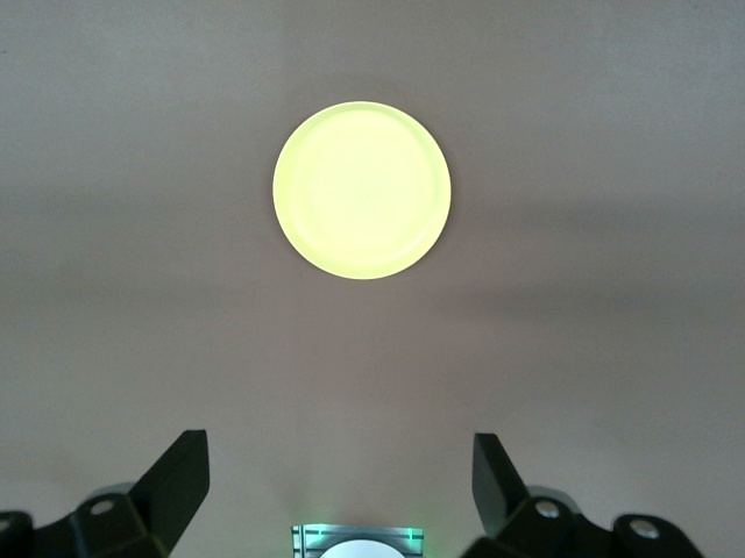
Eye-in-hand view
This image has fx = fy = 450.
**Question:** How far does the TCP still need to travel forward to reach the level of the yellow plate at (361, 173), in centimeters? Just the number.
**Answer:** 32.8

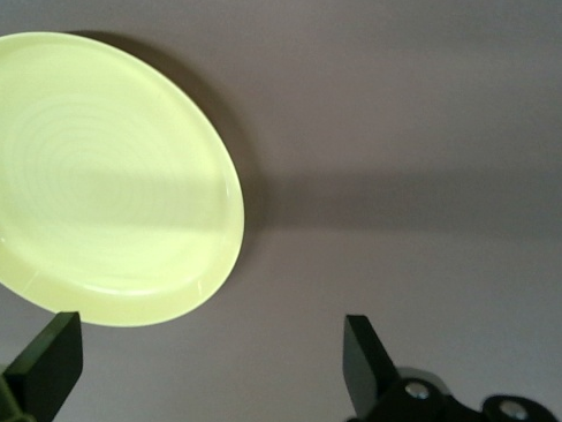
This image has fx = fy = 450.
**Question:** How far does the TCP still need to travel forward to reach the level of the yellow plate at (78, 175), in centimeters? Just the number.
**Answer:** 10.0

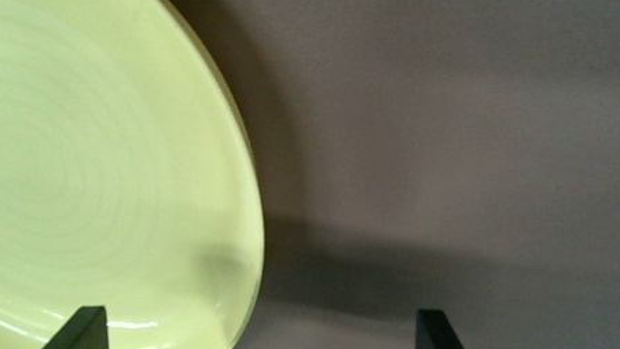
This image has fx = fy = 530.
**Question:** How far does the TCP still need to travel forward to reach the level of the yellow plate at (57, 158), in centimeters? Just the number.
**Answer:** 1.6

